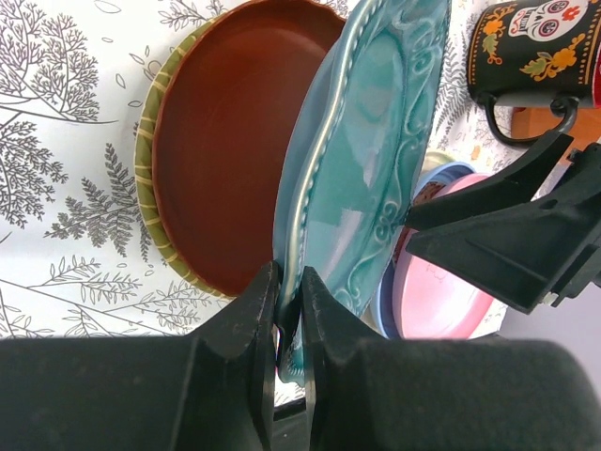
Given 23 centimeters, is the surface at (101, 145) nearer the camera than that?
Yes

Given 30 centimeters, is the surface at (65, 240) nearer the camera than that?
Yes

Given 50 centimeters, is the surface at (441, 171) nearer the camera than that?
Yes

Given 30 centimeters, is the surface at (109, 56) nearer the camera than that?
Yes

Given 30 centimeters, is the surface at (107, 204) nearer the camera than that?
Yes

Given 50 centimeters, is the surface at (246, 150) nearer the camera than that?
Yes

